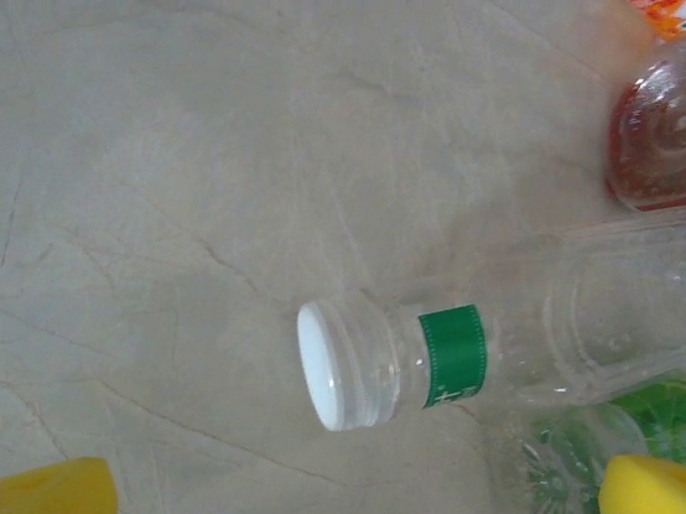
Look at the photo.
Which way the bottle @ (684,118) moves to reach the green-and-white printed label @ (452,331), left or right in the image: left.
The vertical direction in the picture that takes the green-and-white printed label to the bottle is up.
